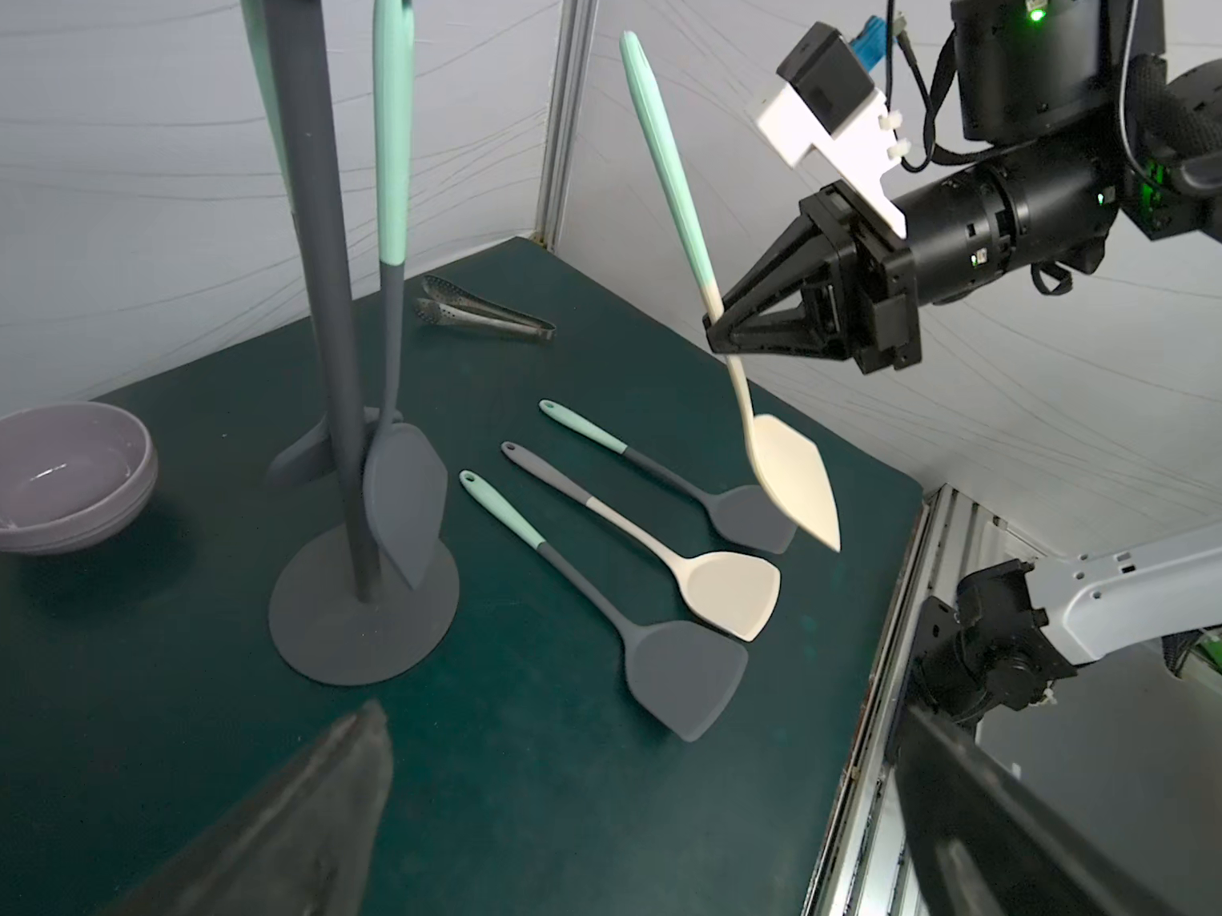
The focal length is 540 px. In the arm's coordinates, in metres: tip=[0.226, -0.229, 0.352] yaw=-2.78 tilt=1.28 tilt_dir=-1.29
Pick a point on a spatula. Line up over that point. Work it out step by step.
Spatula: pixel (685, 664)
Spot straight below the gripper: below the image
Offset right in the image ≈ 0.121 m
Offset up in the image ≈ 0.170 m
Image right, in the arm's axes = (cos(yaw), sin(yaw)) = (cos(-2.78), sin(-2.78)) = (-0.935, -0.354)
Image up, in the arm's axes = (-sin(yaw), cos(yaw)) = (0.354, -0.935)
Move = offset right · image right + offset up · image up = 0.121 · (-0.935, -0.354) + 0.170 · (0.354, -0.935) = (-0.053, -0.202) m
New position = tip + move = (0.226, -0.229) + (-0.053, -0.202) = (0.173, -0.431) m
Length of the move = √((-0.053)² + (-0.202)²) = 0.209 m
Lined up before the move (within 0.02 m)? 0.209 ≥ 0.02, so no
